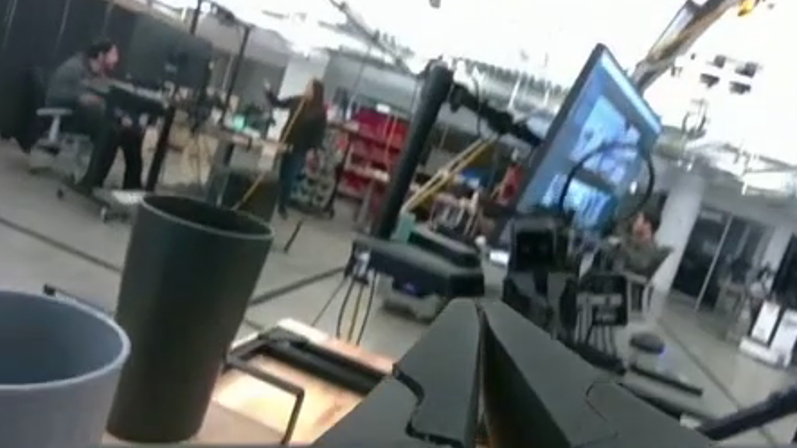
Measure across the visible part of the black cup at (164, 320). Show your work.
True span ≈ 6.8 cm
Endpoints: (115, 308), (233, 338)
Span in the image = sqrt((233 - 115)^2 + (338 - 308)^2) = 122 px
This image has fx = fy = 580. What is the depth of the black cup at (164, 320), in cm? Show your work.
Distance from the camera = focal length * true span / span in the image = 580 * 6.8 / 122 = 32.3 cm
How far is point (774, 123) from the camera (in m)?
4.030
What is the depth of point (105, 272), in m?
2.672
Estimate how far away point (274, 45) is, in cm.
462.6
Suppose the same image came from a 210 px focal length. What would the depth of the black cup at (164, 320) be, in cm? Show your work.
Distance from the camera = focal length * true span / span in the image = 210 * 6.8 / 122 = 11.7 cm
